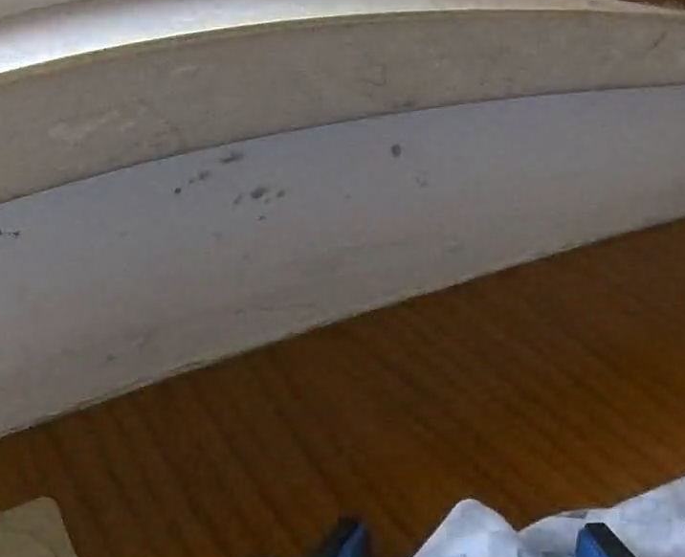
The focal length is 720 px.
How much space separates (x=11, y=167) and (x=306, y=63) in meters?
0.074

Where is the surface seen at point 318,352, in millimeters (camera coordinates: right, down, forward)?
(-8, 25, 242)

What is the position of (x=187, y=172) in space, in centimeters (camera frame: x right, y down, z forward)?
(-4.6, -3.1, 20.7)

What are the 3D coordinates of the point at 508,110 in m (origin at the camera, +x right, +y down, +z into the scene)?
(0.059, -0.063, 0.256)

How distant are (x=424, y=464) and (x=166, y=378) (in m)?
0.091

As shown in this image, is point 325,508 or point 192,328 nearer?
point 325,508

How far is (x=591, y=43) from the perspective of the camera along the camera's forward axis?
0.212 meters

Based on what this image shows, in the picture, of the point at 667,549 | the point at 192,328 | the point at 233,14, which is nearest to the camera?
the point at 667,549

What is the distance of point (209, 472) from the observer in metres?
0.195

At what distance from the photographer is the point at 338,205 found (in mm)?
238

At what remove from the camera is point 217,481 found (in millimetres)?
192

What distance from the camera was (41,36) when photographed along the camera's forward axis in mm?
174

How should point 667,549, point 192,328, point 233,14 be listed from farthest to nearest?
point 192,328 > point 233,14 > point 667,549

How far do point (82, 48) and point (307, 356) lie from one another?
0.130 meters

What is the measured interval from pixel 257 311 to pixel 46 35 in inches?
4.47

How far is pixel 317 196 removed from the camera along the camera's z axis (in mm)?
233

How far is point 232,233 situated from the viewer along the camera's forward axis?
0.223 metres

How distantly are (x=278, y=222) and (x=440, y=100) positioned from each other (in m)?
0.067

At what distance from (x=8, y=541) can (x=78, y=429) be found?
4.7 centimetres

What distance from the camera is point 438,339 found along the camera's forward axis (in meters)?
0.249

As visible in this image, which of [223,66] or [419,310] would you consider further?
[419,310]

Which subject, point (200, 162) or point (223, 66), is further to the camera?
point (200, 162)

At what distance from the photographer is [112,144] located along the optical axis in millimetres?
154
